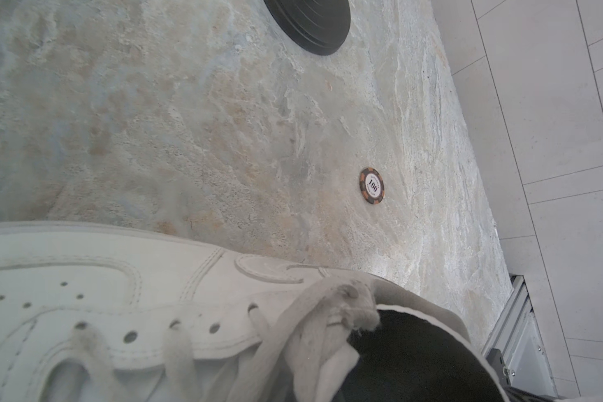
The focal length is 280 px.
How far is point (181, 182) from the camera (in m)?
0.19
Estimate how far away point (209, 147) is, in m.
0.20
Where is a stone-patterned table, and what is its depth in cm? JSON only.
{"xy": [143, 113], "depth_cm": 17.7}
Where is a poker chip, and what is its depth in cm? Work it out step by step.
Pixel: (371, 184)
Edge pixels: (371, 168), (371, 203)
Span in the image = 203 - 168 = 35 px
True span ≈ 3.9 cm
Depth = focal length · true span / span in the image = 280 · 3.9 / 35 = 31.2 cm
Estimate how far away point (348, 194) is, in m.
0.29
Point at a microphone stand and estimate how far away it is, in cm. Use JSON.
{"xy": [305, 6], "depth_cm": 26.6}
